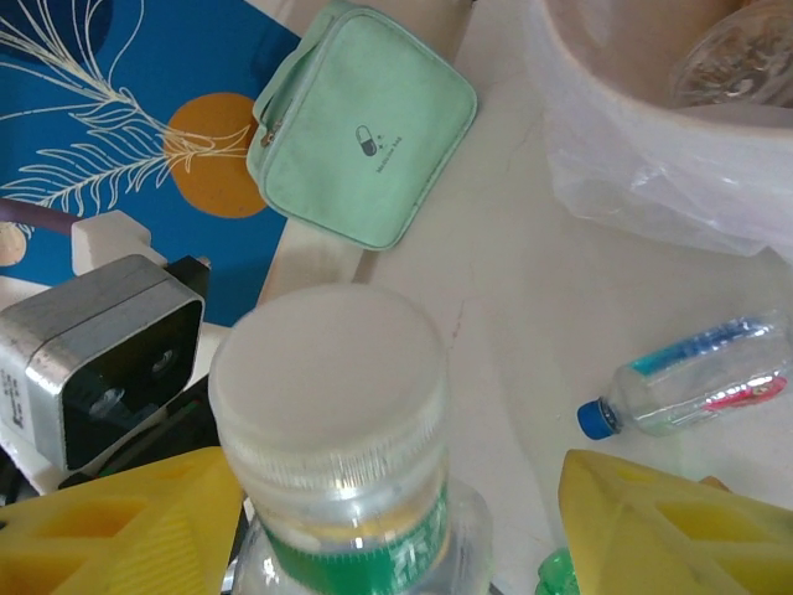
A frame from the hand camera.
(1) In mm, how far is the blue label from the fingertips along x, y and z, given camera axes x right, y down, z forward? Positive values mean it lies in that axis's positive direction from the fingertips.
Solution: (225, -2, 253)
